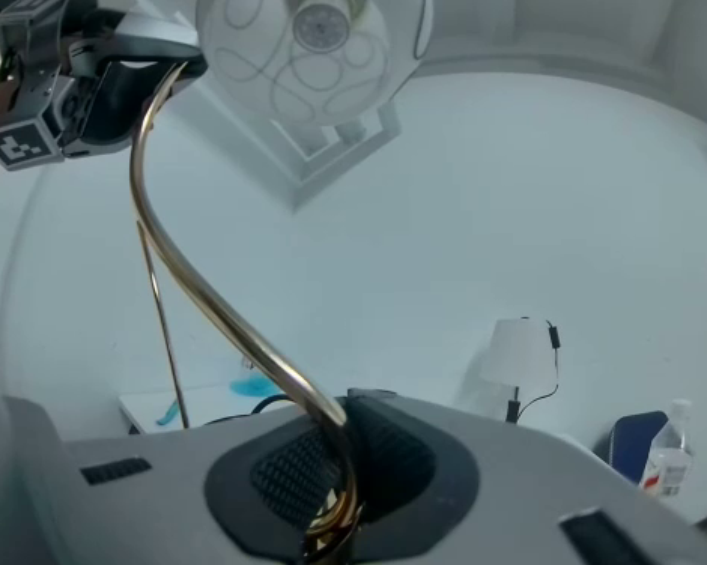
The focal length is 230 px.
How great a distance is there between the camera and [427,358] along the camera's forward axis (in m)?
0.702

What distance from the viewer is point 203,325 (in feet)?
2.145

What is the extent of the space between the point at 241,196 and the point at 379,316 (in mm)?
705

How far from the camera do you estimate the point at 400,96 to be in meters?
1.014

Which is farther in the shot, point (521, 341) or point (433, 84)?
point (433, 84)

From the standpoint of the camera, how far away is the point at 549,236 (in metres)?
0.637

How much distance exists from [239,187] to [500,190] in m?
0.997

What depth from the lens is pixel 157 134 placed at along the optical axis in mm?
479

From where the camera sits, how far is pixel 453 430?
6.6 centimetres

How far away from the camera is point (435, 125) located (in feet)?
2.938

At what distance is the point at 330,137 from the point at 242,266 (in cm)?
82.6

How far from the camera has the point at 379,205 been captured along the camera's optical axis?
0.894 metres

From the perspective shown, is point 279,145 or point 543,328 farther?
point 279,145

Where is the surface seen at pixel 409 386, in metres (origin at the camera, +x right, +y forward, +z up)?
(0.187, 0.699, -0.345)

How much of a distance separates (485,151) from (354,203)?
59.7 cm

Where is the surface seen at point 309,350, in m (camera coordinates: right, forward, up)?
(-0.172, 0.852, -0.267)

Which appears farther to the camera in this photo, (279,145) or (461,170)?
(279,145)
